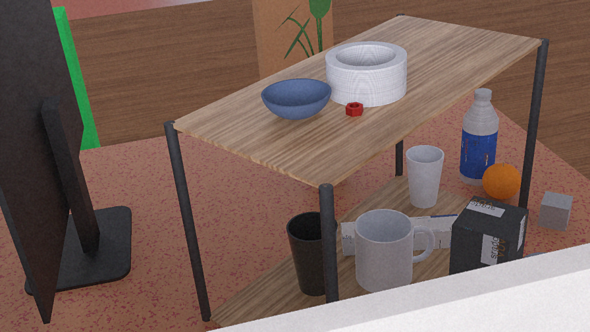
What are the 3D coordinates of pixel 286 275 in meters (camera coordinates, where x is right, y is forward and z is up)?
(-0.014, 1.008, -0.174)

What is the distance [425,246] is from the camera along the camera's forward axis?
40.74 inches

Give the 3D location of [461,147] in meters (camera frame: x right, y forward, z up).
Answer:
(0.314, 1.193, 0.035)

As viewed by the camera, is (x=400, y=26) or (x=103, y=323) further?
(x=400, y=26)

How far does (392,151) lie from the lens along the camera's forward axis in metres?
1.341

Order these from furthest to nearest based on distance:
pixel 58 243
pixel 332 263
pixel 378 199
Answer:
pixel 378 199 → pixel 58 243 → pixel 332 263

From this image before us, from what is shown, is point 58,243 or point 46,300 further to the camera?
point 58,243

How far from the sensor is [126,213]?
119.1 centimetres

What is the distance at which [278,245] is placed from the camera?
1087 millimetres

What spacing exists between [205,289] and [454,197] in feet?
1.657

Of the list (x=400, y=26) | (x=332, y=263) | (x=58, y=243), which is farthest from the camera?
(x=400, y=26)

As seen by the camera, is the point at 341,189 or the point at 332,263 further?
the point at 341,189

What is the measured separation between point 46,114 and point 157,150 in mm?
468

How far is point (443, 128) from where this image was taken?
1.411 metres

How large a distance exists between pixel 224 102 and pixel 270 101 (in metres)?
0.075

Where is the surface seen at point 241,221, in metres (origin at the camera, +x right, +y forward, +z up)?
(-0.098, 1.157, -0.101)

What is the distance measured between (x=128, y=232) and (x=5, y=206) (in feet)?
1.368

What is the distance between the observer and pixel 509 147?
131.9 centimetres

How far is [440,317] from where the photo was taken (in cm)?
34.5

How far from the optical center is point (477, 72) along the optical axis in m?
0.848

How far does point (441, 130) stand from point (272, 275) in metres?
0.591

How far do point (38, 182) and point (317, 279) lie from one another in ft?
1.374

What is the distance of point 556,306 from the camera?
1.195 feet
